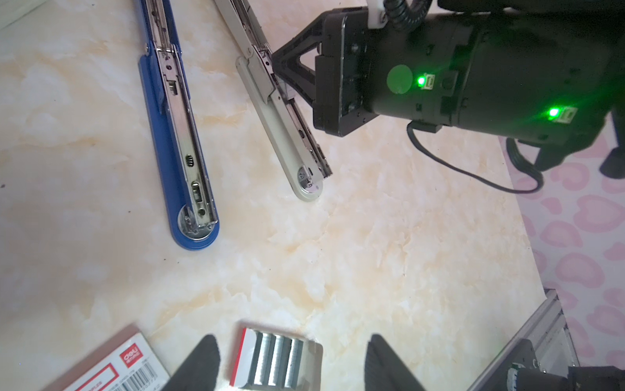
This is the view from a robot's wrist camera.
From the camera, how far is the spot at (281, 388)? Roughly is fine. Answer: The spot at (281, 388) sits about 22 centimetres away.
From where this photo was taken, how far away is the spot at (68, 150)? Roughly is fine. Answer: The camera is 17 centimetres from the spot at (68, 150).
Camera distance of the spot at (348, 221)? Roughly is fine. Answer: It's roughly 31 centimetres from the lens.
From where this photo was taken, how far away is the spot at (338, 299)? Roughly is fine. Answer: That's 28 centimetres.
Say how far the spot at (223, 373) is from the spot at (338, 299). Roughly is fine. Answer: Around 13 centimetres.
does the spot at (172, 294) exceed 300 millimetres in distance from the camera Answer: no
